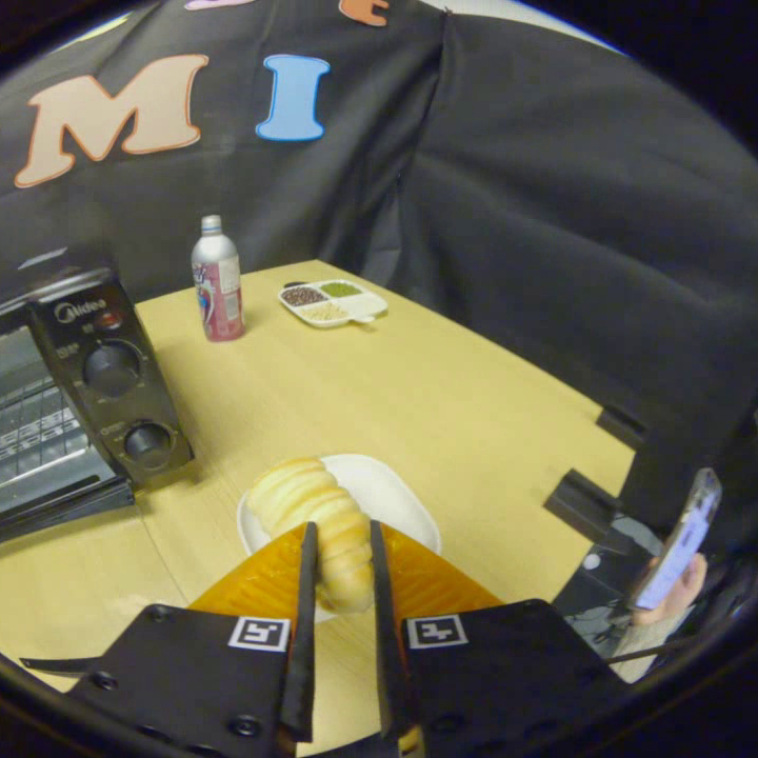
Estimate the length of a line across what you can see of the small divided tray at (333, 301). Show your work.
Actual span ≈ 16.2 cm
Opposite edges: (285, 307), (382, 299)
Span in pixels = √((382 − 285)² + (307 − 299)²) = 97 px
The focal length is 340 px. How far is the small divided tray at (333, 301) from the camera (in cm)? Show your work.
Depth = focal length × actual span ÷ span in pixels = 340 × 16.2 ÷ 97 = 56.8 cm
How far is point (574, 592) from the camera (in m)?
0.19
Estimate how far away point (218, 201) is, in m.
0.55
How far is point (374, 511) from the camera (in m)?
0.26
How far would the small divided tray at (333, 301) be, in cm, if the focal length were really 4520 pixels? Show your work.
Depth = focal length × actual span ÷ span in pixels = 4520 × 16.2 ÷ 97 = 754.9 cm
